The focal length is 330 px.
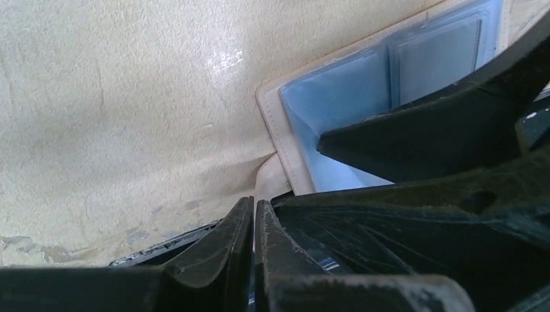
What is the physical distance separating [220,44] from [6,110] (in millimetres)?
92

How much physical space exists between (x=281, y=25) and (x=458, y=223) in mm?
110

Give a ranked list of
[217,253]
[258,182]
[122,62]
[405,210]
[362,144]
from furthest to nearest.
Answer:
[258,182] > [362,144] > [122,62] > [405,210] > [217,253]

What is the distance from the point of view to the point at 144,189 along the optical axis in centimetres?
17.2

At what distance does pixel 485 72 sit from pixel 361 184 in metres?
0.097

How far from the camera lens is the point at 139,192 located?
172 millimetres

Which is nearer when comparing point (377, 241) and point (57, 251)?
point (377, 241)

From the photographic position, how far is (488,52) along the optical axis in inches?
8.24

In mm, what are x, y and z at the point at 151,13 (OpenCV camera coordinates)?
(-50, -58, 132)

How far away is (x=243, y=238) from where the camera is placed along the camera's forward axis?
0.100 metres

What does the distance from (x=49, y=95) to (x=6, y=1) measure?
3.6 cm

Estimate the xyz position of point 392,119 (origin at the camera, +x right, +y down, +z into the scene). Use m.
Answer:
(0.056, -0.017, 0.158)

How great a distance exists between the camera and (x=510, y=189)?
0.086 meters

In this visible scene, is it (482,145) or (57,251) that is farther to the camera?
(57,251)

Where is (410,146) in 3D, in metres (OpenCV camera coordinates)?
(0.066, -0.005, 0.161)

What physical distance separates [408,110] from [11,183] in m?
0.184

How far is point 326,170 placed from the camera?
7.84 inches

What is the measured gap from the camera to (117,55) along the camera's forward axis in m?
0.136

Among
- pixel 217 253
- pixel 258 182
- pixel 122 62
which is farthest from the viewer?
pixel 258 182

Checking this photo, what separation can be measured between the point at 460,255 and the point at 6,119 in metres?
0.181

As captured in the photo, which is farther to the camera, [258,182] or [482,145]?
[258,182]

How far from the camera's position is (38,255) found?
0.557ft

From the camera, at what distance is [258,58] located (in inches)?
6.23
